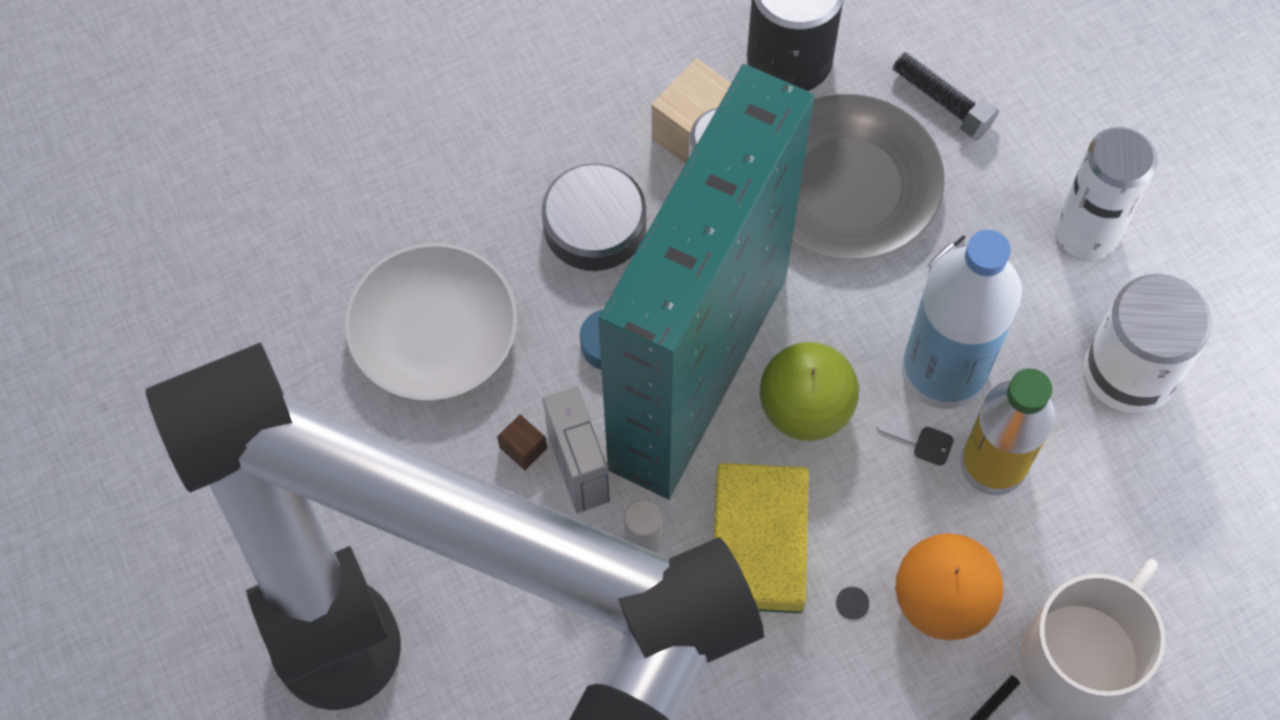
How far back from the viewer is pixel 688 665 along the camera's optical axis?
1.202 metres

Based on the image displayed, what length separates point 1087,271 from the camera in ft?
5.122

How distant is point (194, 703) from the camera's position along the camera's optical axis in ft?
4.683

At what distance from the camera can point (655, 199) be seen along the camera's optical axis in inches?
62.54

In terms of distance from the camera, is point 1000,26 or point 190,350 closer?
point 190,350

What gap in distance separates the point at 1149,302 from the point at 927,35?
1.143 ft

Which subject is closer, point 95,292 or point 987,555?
point 987,555

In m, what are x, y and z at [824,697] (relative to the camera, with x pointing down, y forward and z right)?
(0.251, 1.427, 0.137)

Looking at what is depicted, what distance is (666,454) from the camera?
1.395 meters

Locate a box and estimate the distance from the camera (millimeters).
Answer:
[576, 449], 1413 millimeters

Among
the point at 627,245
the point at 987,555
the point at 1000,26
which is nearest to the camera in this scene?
the point at 987,555

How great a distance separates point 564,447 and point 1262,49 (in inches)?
28.05

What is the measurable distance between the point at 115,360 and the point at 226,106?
243 mm

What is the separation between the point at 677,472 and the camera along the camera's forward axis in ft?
4.797

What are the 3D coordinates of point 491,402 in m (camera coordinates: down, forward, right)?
(0.034, 1.519, -0.118)

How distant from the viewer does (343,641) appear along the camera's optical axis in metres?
1.327

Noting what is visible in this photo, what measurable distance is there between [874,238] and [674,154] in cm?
18.2

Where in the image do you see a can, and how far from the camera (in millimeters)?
(1147, 343), 1417 millimeters

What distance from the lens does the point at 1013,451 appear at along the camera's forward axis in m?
1.397
